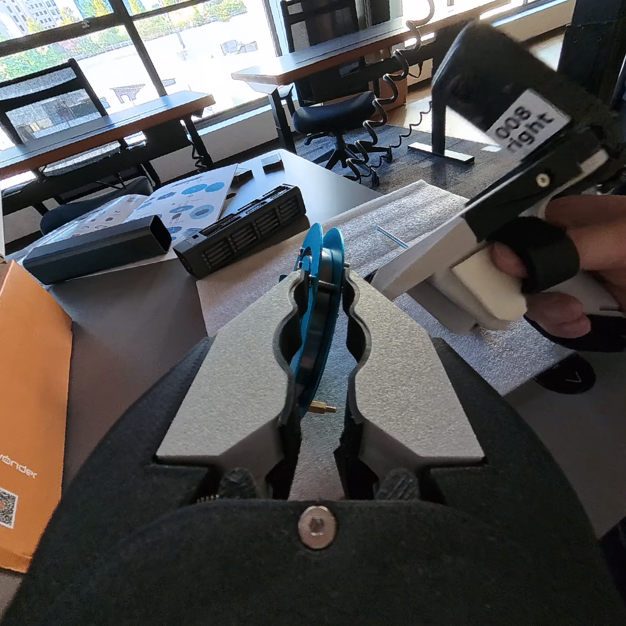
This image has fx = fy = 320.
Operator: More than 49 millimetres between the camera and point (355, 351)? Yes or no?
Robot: yes
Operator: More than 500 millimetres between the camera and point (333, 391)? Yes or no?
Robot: no
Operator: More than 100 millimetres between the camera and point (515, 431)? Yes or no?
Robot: no
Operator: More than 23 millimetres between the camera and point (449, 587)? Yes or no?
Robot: yes
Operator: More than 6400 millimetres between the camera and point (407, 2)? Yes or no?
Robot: no
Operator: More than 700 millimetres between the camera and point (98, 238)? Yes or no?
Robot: no
